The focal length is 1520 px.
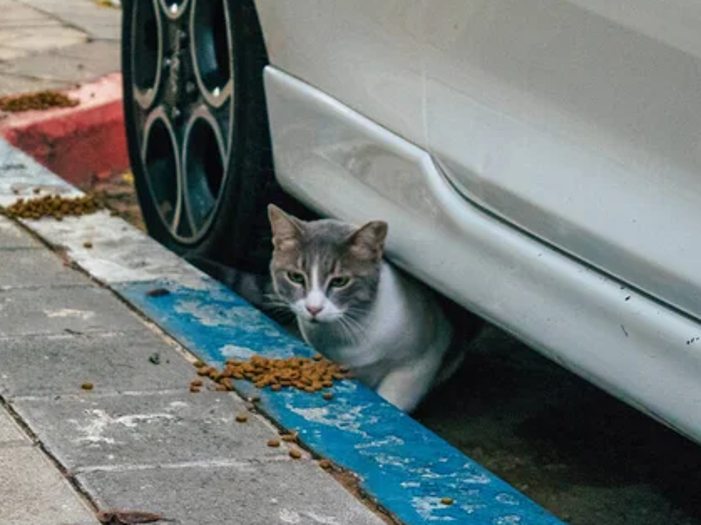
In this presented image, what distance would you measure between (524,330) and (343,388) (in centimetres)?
56

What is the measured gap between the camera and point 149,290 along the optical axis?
3.66 meters

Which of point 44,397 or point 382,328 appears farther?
point 382,328

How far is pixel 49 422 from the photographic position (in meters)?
2.84

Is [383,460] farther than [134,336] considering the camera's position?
No

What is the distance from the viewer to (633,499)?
3180 mm

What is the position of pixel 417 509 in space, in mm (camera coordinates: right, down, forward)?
(115, 422, 2591)

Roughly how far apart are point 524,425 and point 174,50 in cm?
137

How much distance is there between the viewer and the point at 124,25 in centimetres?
434

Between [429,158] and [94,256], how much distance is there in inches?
48.9

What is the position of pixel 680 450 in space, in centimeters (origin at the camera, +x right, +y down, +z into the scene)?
(74, 42, 340)

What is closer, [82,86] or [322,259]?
[322,259]

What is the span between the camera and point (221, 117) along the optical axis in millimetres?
3831

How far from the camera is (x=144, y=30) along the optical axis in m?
4.28

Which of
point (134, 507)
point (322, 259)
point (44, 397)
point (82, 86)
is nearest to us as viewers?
point (134, 507)

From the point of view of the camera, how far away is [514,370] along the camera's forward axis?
3904 millimetres

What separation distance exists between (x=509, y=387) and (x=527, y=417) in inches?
7.9

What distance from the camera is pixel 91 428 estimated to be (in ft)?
9.26

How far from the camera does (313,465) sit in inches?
109

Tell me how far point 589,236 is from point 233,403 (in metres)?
0.86

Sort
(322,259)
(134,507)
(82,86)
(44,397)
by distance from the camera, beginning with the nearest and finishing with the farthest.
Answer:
(134,507) → (44,397) → (322,259) → (82,86)

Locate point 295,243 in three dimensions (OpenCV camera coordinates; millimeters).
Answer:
(-131, -46, 3608)

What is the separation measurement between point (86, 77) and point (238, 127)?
2.51m
